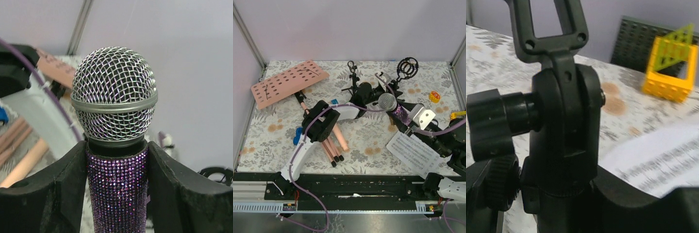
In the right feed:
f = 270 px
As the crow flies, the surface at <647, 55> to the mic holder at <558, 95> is 17 in.
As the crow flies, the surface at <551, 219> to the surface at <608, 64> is 16 in.
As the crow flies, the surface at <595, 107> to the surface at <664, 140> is 12 in.
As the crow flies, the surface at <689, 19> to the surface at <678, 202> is 19 in.
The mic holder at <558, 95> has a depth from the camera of 3 in.
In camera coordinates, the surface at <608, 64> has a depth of 19 in.
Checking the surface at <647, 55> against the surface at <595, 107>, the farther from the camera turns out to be the surface at <647, 55>.
